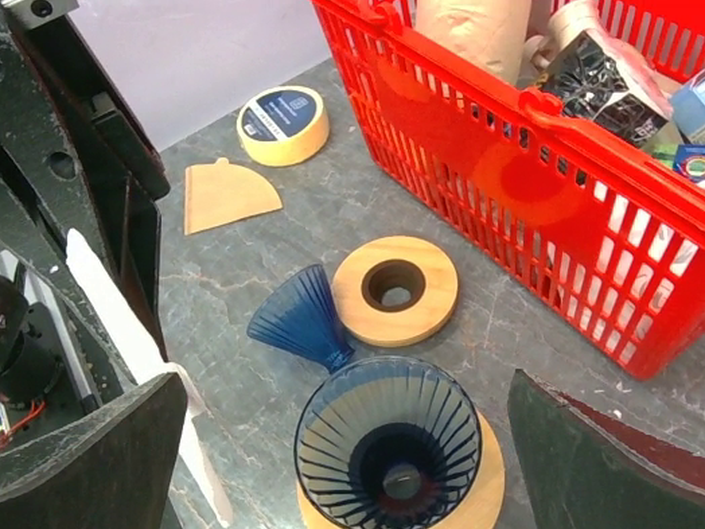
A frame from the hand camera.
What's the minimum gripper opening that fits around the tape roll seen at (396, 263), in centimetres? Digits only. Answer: 11.6
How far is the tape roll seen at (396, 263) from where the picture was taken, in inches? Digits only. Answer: 22.3
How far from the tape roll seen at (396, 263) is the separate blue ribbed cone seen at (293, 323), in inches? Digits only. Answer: 4.9
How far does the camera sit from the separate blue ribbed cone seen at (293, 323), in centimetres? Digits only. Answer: 51.0
